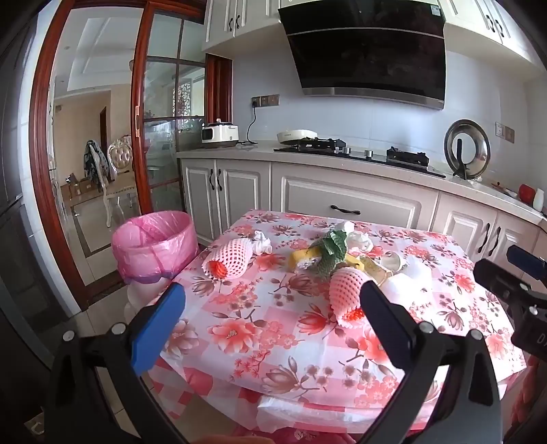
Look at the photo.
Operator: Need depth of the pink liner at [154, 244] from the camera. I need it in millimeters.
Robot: 412 millimeters from the camera.
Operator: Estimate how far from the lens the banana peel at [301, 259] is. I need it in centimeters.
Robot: Approximately 42.3 centimeters.
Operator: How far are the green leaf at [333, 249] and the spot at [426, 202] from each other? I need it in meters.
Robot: Estimated: 0.526 meters.
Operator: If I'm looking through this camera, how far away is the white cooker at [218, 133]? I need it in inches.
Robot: Around 53.4 inches.
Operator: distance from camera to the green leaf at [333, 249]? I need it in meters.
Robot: It's roughly 0.411 meters from the lens.
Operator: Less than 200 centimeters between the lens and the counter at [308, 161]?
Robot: Yep
